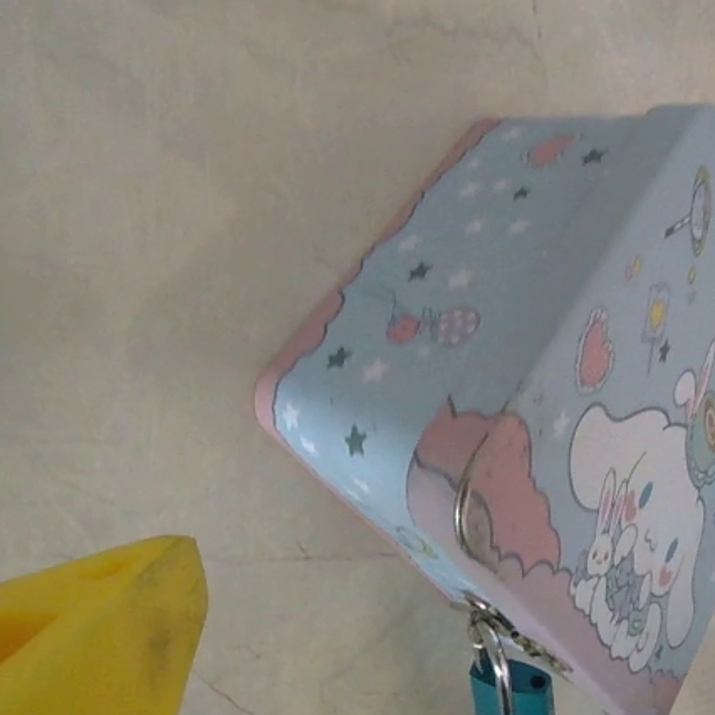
Query: Is the small teal padlock less than 90 millimeters away from the gripper tips or not? Return a boolean.
Result: false
